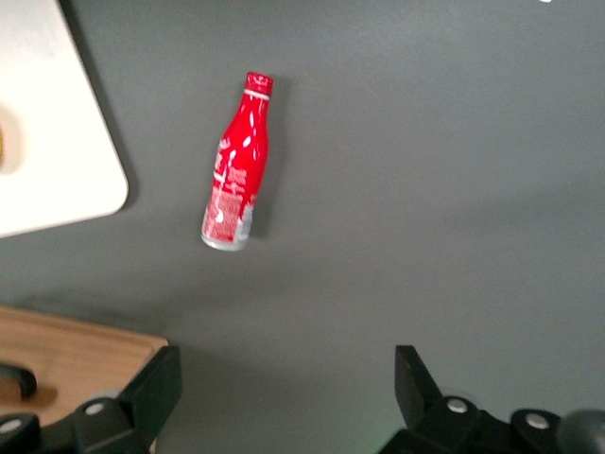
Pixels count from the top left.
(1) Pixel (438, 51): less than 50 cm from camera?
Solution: yes
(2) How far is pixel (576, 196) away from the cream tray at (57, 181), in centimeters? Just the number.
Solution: 61.2
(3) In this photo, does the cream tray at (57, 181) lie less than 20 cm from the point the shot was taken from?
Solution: no
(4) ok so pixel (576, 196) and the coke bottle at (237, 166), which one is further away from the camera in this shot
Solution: pixel (576, 196)
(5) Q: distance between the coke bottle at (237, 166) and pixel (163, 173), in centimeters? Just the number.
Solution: 11.0
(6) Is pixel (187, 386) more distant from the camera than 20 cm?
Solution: yes
